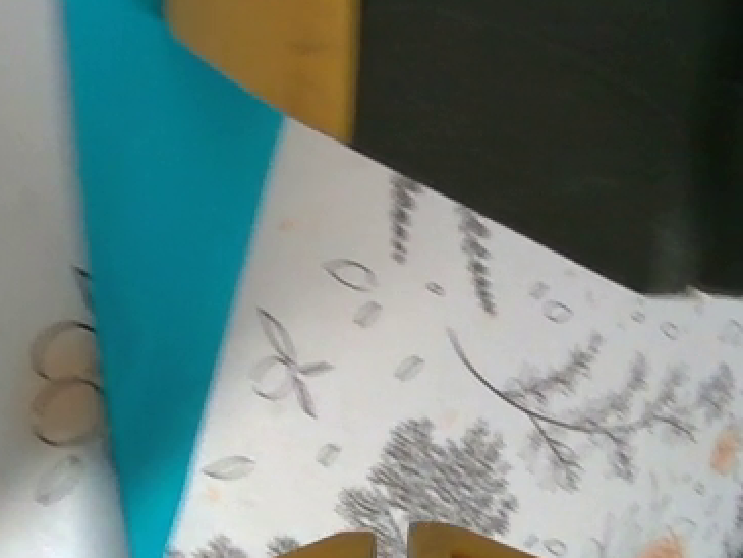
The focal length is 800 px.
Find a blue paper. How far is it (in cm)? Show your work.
Pixel: (174, 143)
Edge pixels: (82, 190), (261, 185)
Size in pixels = sqrt((261 - 82)^2 + (190 - 185)^2) = 179 px
Actual size ≈ 2.5 cm
Distance from the camera = focal length * actual size / size in pixels = 800 * 2.5 / 179 = 11.2 cm
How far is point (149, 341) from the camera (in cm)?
10.8
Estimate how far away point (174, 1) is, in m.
0.098
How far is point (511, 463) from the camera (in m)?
0.171
